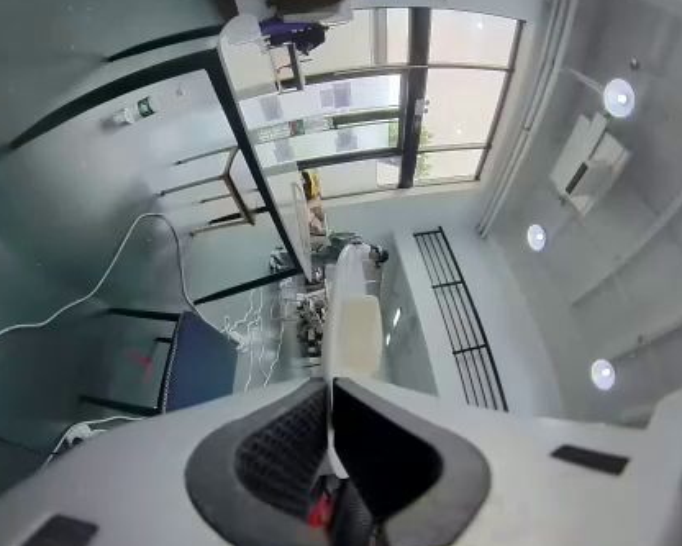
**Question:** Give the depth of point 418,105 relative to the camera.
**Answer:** Approximately 3.91 metres

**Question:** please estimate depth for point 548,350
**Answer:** Approximately 4.74 metres

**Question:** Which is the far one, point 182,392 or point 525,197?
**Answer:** Point 525,197

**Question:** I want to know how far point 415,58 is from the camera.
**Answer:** Approximately 3.19 metres

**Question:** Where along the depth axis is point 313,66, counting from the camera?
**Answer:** Approximately 3.17 metres

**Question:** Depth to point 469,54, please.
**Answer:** Approximately 3.14 metres

